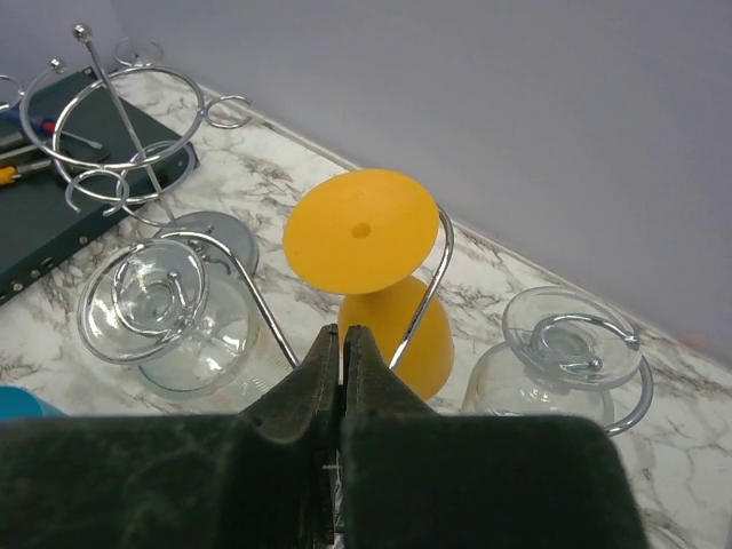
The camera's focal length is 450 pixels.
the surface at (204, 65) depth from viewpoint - 77.8 cm
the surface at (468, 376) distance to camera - 53.1 cm
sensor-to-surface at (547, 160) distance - 51.2 cm
